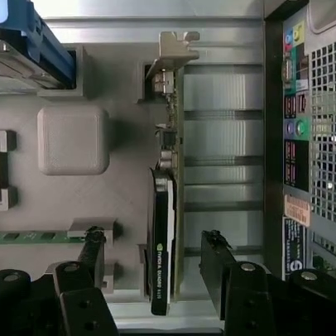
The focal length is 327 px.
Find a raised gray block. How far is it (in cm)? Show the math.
Position in the image: (72, 140)
Edges: (37, 139), (108, 139)
Apparent size = 108 − 37 = 71 px
Physical size ≈ 3.0 cm
Depth = focal length × physical size ÷ apparent size = 327 × 3.0 ÷ 71 = 13.8 cm
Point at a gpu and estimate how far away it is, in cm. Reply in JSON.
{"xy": [162, 262], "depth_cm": 20.3}
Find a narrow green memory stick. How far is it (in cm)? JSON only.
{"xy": [11, 237], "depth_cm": 25.8}
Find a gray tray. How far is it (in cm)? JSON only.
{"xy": [123, 169], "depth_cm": 27.5}
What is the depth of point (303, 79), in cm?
23.3
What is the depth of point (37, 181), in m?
0.272
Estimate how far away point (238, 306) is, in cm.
8.0
